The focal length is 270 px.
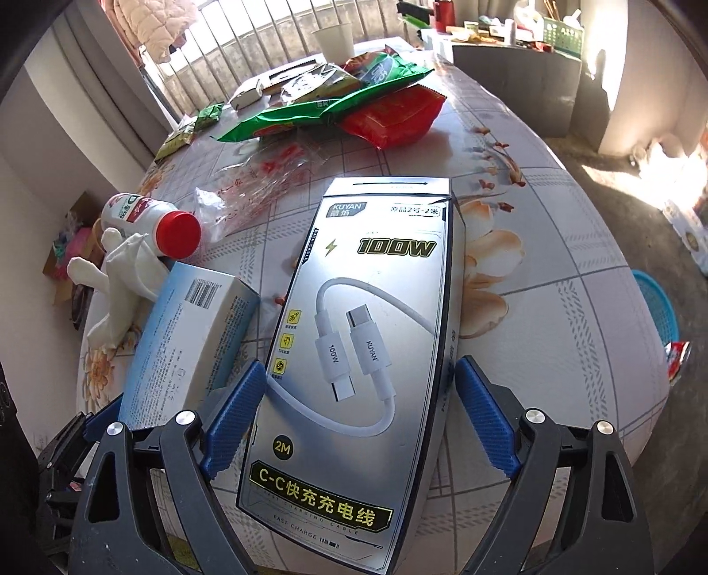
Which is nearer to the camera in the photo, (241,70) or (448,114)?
(448,114)

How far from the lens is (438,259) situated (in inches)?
4.52

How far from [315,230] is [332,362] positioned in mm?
73

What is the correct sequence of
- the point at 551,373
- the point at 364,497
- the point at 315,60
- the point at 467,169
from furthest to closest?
the point at 315,60 → the point at 467,169 → the point at 551,373 → the point at 364,497

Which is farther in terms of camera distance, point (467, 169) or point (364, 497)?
point (467, 169)

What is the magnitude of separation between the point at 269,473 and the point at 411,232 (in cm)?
12.7

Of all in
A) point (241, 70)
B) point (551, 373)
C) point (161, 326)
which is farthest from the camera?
point (241, 70)

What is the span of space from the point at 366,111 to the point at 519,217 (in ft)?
0.474

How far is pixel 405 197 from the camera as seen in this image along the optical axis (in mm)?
137

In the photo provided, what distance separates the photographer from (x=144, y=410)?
11.5cm

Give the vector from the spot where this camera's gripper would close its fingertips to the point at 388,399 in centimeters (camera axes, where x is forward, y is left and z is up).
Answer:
(-3.4, -0.9, -0.4)

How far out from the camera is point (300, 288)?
0.424ft

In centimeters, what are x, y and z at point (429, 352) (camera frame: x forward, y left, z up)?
(9.9, -2.6, -2.4)

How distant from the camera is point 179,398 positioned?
4.50 inches

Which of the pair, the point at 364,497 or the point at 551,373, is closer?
the point at 364,497

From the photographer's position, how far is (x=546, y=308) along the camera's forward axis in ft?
0.396

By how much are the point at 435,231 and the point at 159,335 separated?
0.565ft

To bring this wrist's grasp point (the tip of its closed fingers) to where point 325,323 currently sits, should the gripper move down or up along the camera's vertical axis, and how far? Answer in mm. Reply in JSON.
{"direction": "up", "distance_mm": 22}

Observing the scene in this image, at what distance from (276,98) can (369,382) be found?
0.438 m

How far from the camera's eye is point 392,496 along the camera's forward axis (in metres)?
0.077

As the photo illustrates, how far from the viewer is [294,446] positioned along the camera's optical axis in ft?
0.314

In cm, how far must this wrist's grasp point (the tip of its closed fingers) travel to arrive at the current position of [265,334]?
6.4

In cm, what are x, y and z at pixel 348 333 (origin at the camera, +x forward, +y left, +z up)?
(11.1, 0.5, -1.8)

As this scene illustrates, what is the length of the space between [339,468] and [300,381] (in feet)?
0.131

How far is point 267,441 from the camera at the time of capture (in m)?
0.100

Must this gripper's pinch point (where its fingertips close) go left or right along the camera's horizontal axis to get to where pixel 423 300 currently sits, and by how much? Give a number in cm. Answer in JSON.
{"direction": "right", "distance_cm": 2.4}

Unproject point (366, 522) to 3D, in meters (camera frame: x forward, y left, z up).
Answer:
(0.073, -0.002, -0.085)
